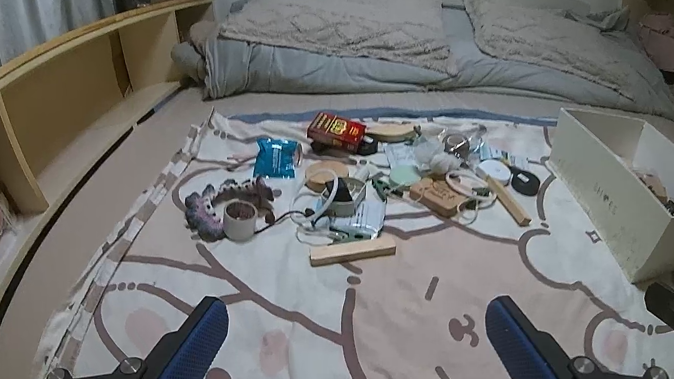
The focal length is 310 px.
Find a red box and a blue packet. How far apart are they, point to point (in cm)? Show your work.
Red box: pixel (335, 130), depth ~ 50.3 cm
Blue packet: pixel (277, 158), depth ~ 47.1 cm
Gap in the image plane ~ 10.4 cm
Depth gap = 50.3 - 47.1 = 3.2 cm
Straight-line distance = sqrt(gap in the image plane**2 + depth gap**2) = sqrt(10.4**2 + 3.2**2) = 10.9 cm
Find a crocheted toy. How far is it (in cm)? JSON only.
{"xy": [201, 217], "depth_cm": 36.4}
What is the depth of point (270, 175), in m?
0.475
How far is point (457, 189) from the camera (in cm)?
41.0
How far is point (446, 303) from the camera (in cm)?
29.1
